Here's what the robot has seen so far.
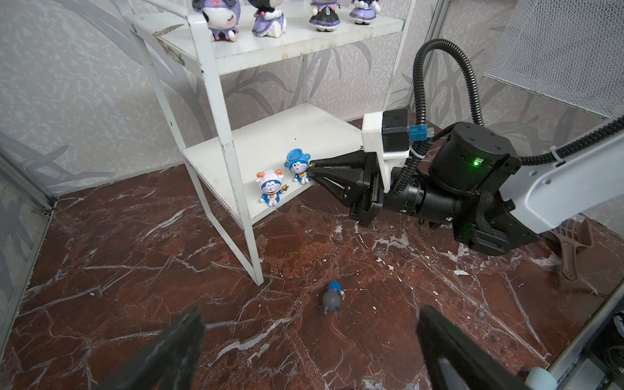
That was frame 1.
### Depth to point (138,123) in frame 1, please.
53.8 cm

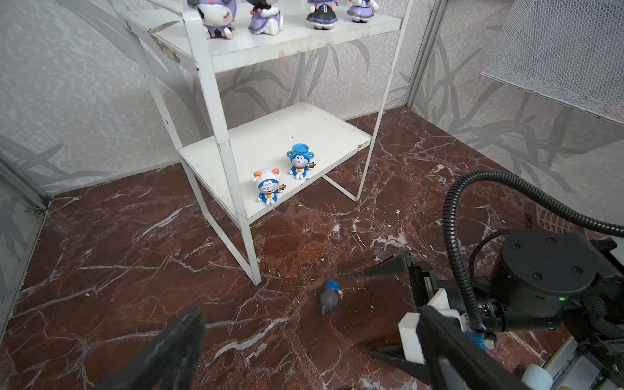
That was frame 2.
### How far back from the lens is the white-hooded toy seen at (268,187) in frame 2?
27.3 cm

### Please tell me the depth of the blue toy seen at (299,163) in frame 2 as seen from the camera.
31.2 cm

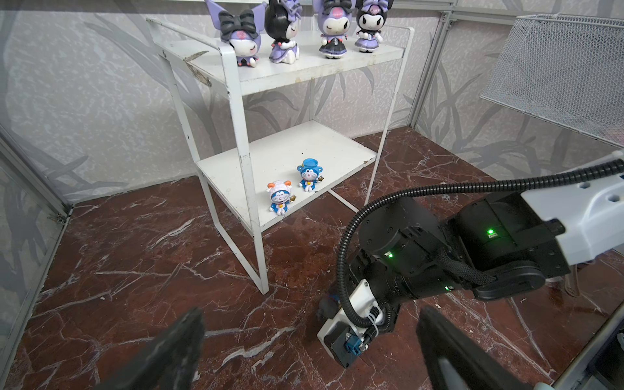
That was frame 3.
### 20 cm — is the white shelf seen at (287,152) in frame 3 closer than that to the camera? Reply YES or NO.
NO

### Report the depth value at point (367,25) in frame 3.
27.3 cm

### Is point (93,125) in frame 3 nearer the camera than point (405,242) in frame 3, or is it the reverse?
Point (405,242) in frame 3

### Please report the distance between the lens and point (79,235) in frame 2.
44.0 cm

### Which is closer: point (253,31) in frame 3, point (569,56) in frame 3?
Point (253,31) in frame 3

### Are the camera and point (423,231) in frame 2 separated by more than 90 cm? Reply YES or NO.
NO

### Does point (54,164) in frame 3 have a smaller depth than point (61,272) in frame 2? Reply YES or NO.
NO

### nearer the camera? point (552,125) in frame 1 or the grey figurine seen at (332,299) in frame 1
The grey figurine seen at (332,299) in frame 1

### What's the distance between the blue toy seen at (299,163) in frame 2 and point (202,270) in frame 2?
26.6 cm

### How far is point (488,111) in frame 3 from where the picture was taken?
72.9 cm

